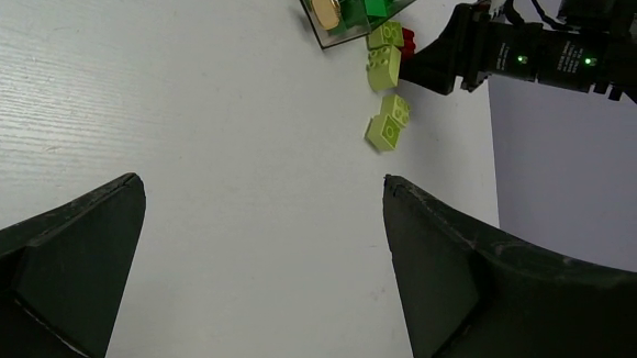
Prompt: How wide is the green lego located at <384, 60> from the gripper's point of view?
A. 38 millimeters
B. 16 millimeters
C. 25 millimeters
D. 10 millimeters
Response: A

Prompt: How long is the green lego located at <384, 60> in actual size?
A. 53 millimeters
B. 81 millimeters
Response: A

